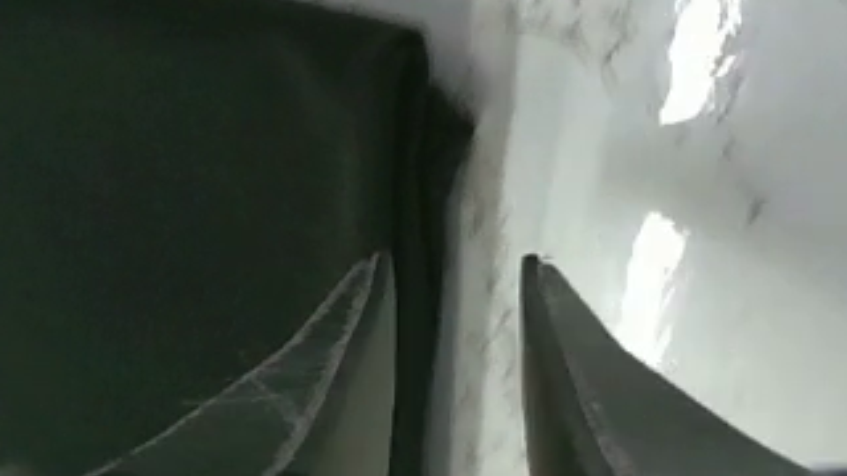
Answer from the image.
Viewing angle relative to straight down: 41 deg
